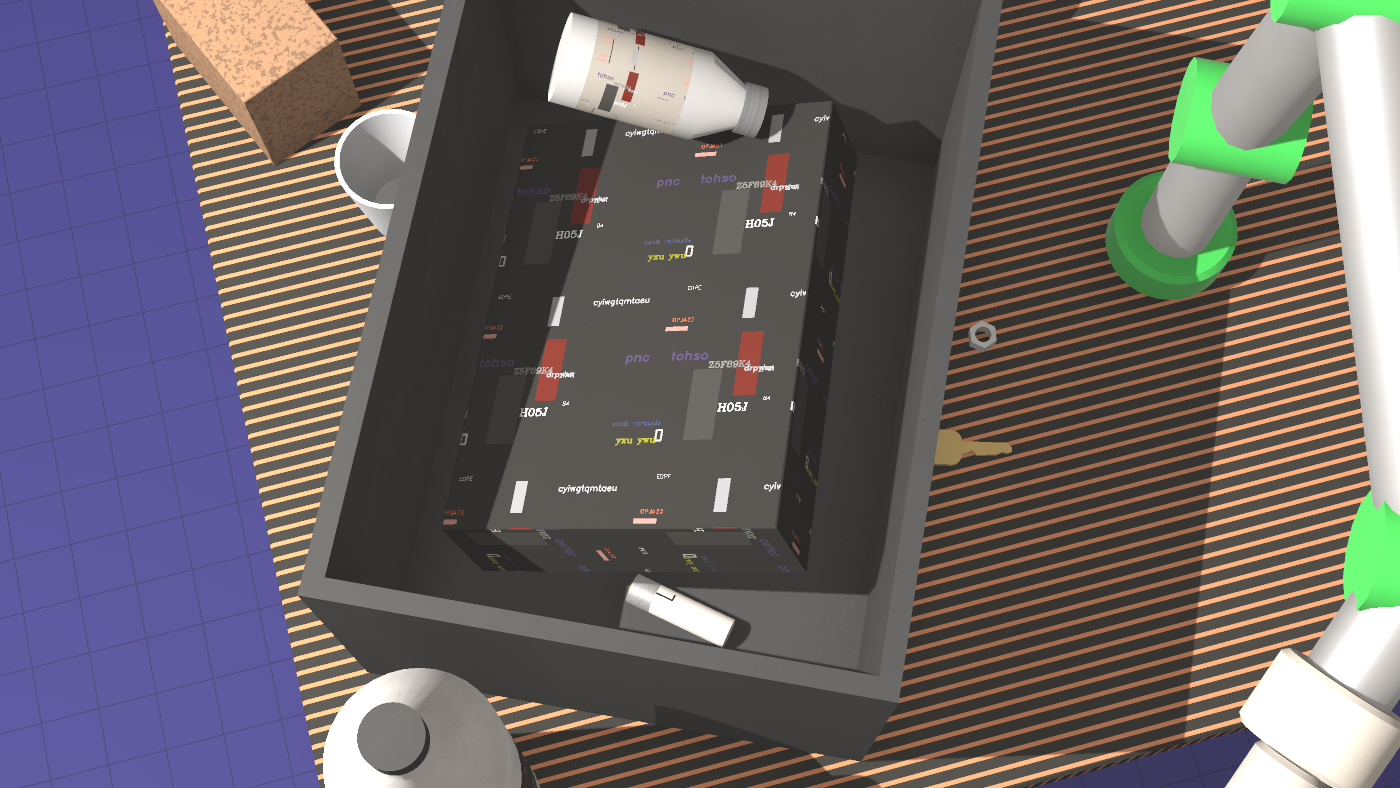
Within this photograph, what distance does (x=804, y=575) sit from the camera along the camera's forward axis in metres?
1.191

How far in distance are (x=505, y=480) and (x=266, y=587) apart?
1.034 m

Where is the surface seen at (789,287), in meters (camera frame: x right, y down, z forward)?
(0.050, -0.059, 1.089)

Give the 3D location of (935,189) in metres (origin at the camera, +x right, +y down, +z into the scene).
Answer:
(0.147, -0.128, 1.220)

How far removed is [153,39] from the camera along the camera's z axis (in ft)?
7.368

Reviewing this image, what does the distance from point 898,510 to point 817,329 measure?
0.126m

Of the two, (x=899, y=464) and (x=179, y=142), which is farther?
(x=179, y=142)

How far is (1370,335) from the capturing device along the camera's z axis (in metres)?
0.891

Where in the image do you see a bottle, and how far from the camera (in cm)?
(651, 82), 110.0 cm

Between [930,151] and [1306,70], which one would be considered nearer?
[1306,70]

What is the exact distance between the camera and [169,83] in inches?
87.74

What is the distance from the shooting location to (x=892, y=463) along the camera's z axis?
1.171 metres

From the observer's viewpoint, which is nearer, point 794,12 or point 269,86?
point 794,12

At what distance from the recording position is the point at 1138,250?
1223mm

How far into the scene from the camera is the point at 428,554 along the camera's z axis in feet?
3.919

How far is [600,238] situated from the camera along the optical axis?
3.766ft

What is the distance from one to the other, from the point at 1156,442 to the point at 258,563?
113.2cm

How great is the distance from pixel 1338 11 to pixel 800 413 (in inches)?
13.98
